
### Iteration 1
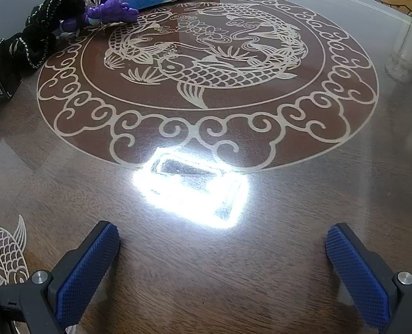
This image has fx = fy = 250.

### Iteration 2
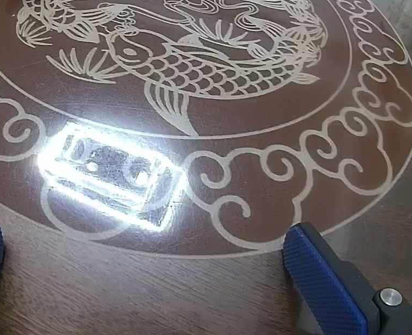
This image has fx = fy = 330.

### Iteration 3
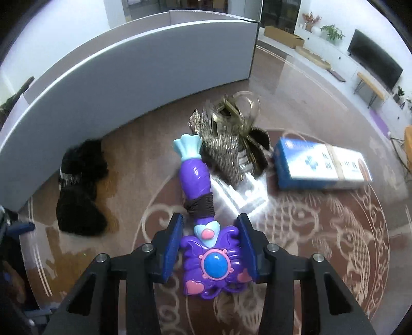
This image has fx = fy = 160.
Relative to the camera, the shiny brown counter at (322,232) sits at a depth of 12 cm.
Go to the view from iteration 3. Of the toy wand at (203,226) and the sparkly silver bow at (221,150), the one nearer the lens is the toy wand.
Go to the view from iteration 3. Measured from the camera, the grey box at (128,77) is 13 cm away.
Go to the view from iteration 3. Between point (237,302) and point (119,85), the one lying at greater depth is point (119,85).
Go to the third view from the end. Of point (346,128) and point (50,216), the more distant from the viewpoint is point (346,128).
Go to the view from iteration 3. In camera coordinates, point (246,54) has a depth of 17 cm.
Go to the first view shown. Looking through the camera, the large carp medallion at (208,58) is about 20 cm away.
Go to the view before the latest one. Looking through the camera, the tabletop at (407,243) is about 13 cm away.
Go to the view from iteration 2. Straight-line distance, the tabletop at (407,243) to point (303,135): 7 cm.
